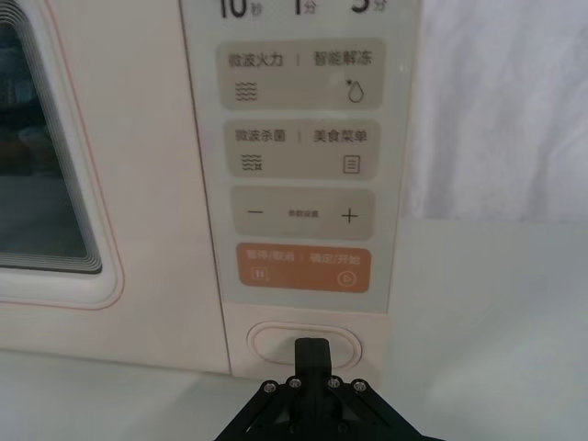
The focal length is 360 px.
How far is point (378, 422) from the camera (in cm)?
11.9
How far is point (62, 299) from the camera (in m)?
0.194
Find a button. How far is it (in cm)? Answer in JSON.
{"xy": [270, 211], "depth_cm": 14.7}
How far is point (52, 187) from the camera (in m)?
0.169
